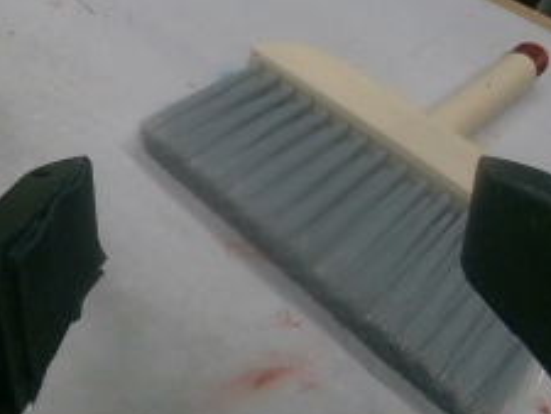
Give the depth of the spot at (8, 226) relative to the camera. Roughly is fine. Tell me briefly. Depth: 72 mm.
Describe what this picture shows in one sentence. A wide brush with grey bristles and a cream-coloured handle with a dark red tip lies on a white surface with reddish smudges, between two dark gripper fingers.
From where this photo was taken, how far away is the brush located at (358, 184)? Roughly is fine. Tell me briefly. Around 198 mm.
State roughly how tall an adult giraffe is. About 5 metres
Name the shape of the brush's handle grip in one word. Cylindrical
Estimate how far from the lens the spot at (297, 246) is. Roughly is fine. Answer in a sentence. It's about 173 mm away.
